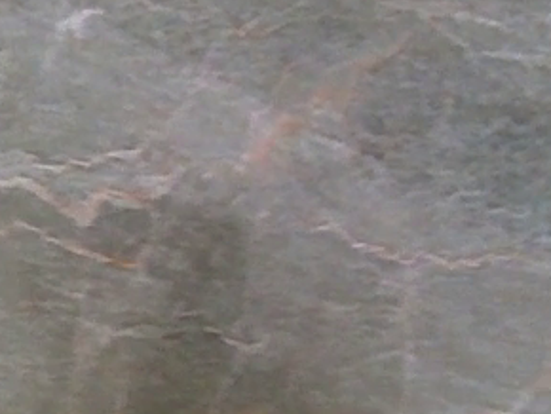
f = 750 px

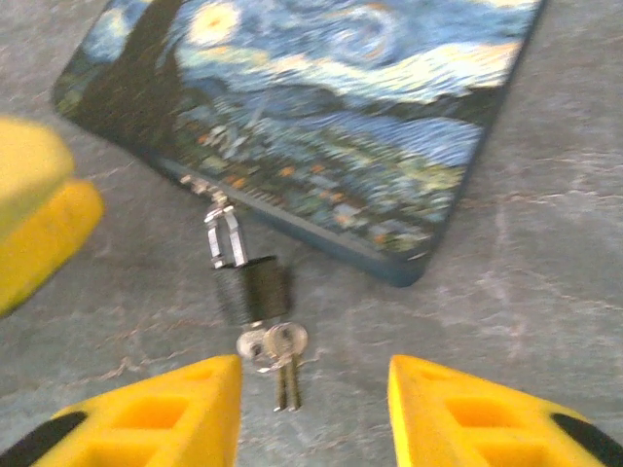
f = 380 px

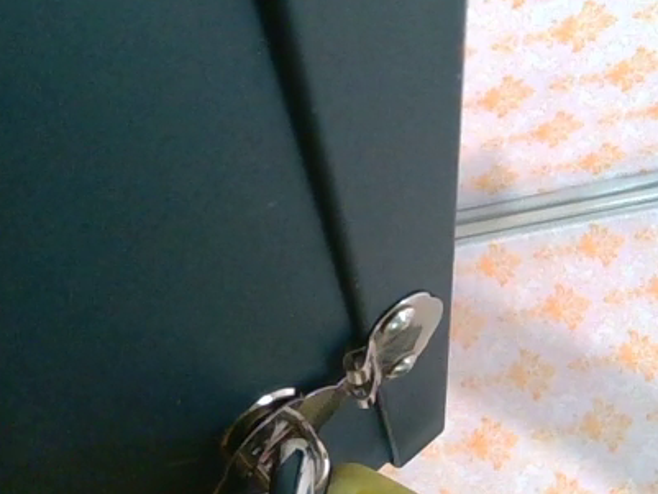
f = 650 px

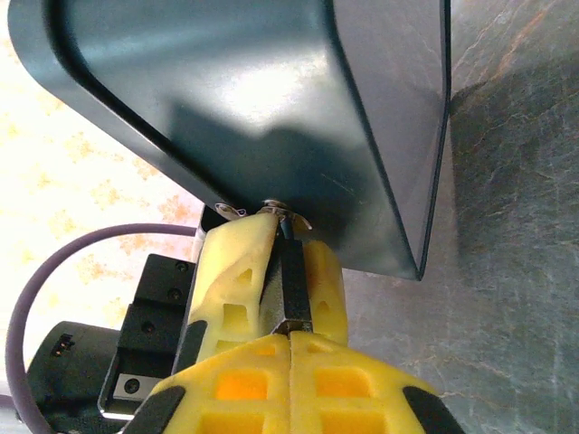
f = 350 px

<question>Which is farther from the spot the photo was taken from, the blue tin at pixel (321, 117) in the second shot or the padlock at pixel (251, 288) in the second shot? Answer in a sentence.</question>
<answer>The padlock is the more distant one.</answer>
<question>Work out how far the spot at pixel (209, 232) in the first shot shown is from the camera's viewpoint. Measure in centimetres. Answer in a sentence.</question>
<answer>That's 9.6 cm.</answer>
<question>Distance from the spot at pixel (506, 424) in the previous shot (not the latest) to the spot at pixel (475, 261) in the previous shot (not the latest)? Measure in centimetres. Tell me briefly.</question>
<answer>Roughly 20.4 cm.</answer>
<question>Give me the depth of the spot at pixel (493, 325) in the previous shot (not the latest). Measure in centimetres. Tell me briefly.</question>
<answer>About 78.5 cm from the camera.</answer>
